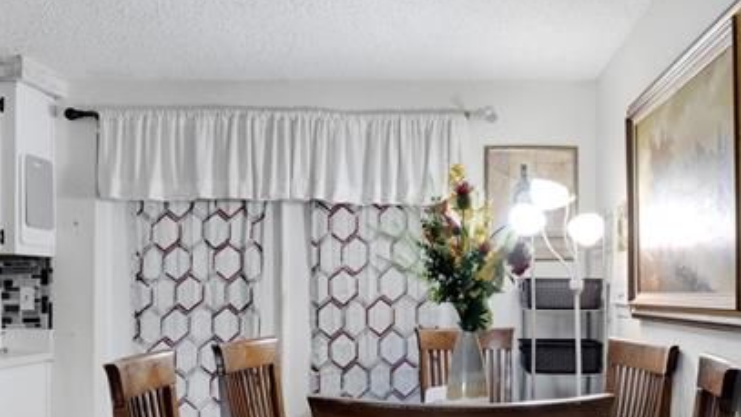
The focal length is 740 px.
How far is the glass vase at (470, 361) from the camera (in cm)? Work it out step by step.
Endpoints: (468, 331), (468, 401)
Actual size ≈ 21.4 cm
Size in pixels = 401 - 331 = 70 px
Depth = focal length × actual size / size in pixels = 740 × 21.4 / 70 = 226.2 cm
